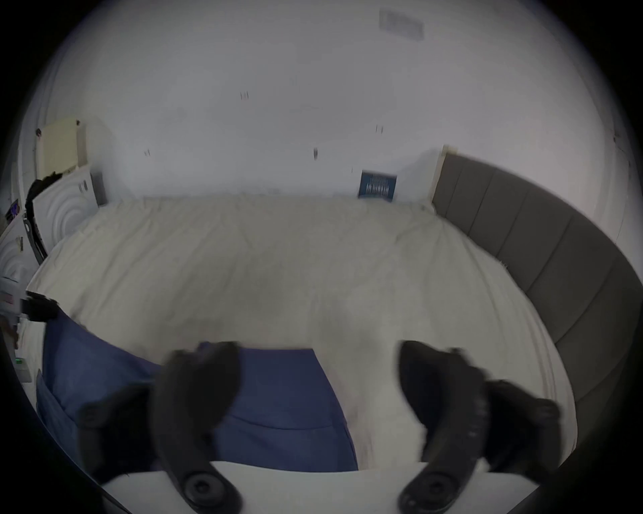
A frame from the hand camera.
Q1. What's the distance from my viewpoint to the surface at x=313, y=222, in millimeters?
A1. 548 mm

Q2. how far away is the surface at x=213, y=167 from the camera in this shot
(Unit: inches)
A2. 30.3 in

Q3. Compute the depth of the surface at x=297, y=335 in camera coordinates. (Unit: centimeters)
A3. 25.3 cm

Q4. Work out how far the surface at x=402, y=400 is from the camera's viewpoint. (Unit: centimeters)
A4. 18.1 cm

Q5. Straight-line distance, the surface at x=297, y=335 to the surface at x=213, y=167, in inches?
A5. 35.5 in

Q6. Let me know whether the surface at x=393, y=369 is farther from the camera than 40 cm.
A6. no

